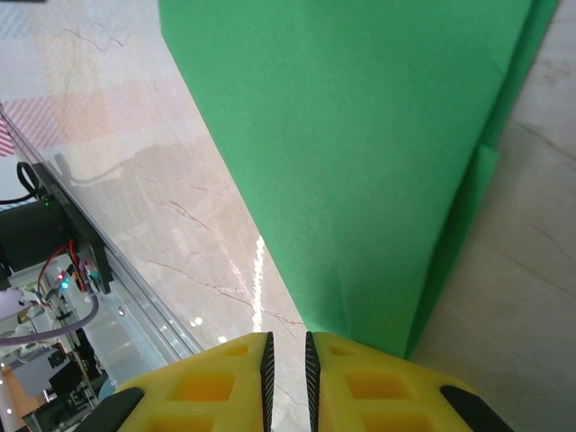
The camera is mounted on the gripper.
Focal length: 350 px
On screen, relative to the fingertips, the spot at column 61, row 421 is lower.
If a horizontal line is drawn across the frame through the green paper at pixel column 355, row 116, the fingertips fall below it.
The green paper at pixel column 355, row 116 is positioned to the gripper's right.
